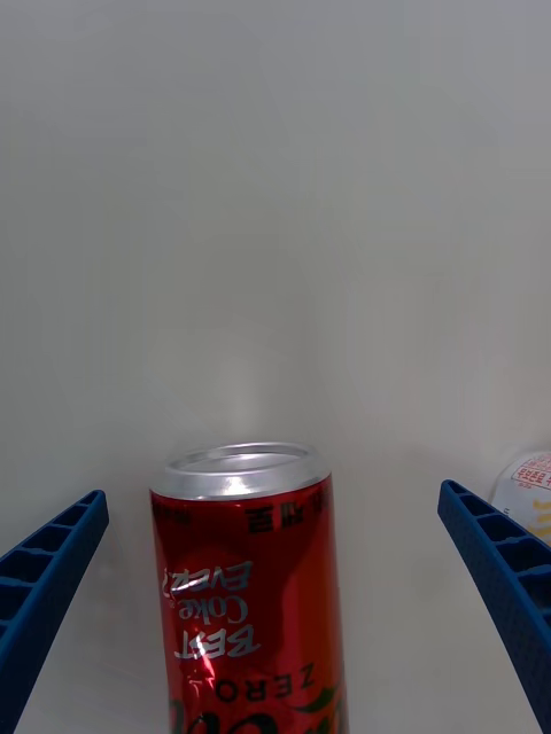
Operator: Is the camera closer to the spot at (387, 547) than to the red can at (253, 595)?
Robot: no
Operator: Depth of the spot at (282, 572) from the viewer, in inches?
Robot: ~4.3 inches
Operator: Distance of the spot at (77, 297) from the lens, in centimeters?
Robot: ~14.8 centimeters
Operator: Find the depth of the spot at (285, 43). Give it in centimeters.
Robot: ~16.9 centimeters
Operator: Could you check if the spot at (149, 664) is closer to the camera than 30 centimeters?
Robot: yes
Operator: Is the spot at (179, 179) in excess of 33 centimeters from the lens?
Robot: no
